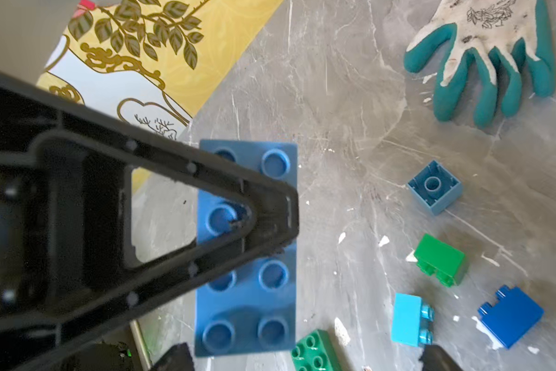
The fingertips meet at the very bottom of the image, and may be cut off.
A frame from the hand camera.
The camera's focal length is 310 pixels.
distance from camera to the long blue lego brick at [246, 303]: 10.7 cm
the long blue lego brick at [246, 303] horizontal side vs hand: left
